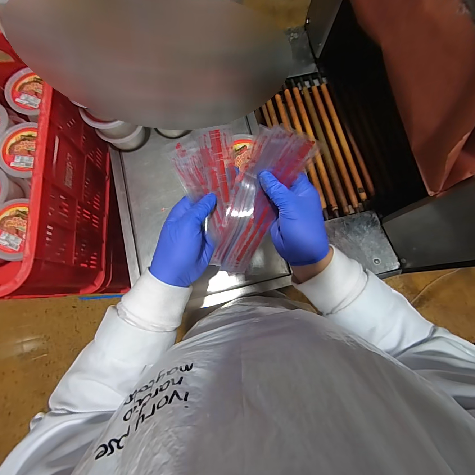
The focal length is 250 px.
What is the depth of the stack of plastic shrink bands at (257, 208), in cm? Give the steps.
Opposite edges: (293, 130), (213, 264)
True size ≈ 20.5 cm
Size in pixels = √((293 − 213)² + (264 − 130)²) = 156 px
Distance from the camera = focal length × true size ÷ size in pixels = 250 × 20.5 ÷ 156 = 32.9 cm
